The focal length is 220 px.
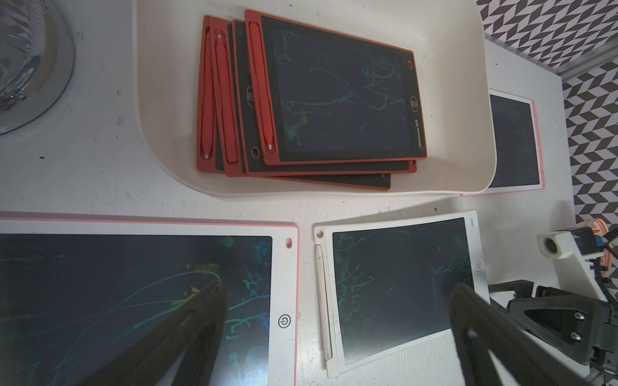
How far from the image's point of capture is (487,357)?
0.08 meters

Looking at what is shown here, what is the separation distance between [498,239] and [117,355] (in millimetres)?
540

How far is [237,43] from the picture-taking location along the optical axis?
21.8cm

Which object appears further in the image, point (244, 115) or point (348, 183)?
point (348, 183)

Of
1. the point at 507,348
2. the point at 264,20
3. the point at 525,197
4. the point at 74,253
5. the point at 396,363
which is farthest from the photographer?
the point at 525,197

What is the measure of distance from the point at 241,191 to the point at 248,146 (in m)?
0.04

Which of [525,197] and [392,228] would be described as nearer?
[392,228]

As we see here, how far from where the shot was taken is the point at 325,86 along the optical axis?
240 mm

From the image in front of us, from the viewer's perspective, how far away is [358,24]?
30.1 cm

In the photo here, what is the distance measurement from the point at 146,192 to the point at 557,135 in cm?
85.7

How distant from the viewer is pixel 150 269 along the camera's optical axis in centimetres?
19.5

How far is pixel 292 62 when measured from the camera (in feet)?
0.74

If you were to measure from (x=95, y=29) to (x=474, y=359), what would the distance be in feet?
1.15

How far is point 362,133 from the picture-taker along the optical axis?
25.4 centimetres

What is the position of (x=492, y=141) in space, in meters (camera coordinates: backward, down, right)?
(-0.303, -0.074, 0.245)

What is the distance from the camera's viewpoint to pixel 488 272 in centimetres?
36.9

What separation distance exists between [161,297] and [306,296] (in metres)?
0.14

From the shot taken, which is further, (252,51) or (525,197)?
(525,197)

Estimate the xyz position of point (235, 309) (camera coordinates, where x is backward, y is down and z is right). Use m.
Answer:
(-0.215, 0.105, -0.082)

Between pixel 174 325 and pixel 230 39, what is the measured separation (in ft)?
0.81

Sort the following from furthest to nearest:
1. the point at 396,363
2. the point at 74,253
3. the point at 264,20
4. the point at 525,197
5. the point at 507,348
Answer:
the point at 525,197 → the point at 396,363 → the point at 264,20 → the point at 74,253 → the point at 507,348

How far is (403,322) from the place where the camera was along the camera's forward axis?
28.8 cm

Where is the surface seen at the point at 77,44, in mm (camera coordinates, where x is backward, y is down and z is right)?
(-190, -126, -211)
